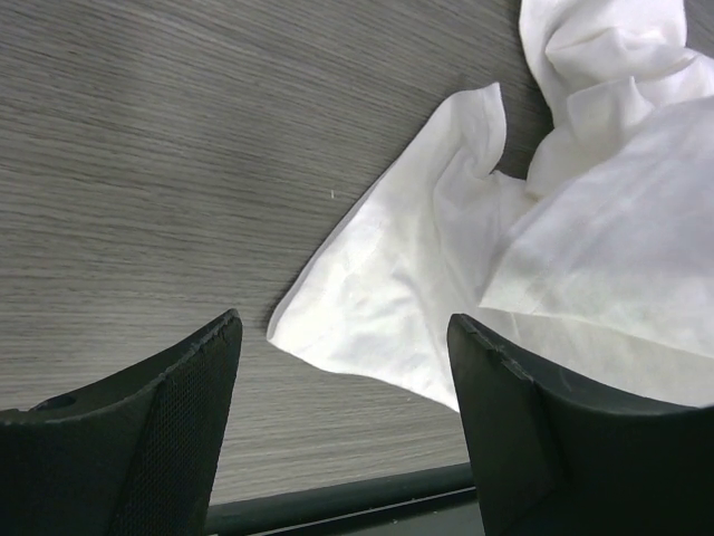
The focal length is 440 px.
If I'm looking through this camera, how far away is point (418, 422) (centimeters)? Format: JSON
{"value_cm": 29.1}

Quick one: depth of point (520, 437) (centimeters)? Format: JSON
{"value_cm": 9.1}

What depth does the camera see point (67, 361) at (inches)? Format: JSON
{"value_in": 7.0}

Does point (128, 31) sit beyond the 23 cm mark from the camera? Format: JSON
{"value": false}

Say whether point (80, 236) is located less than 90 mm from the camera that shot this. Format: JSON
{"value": false}

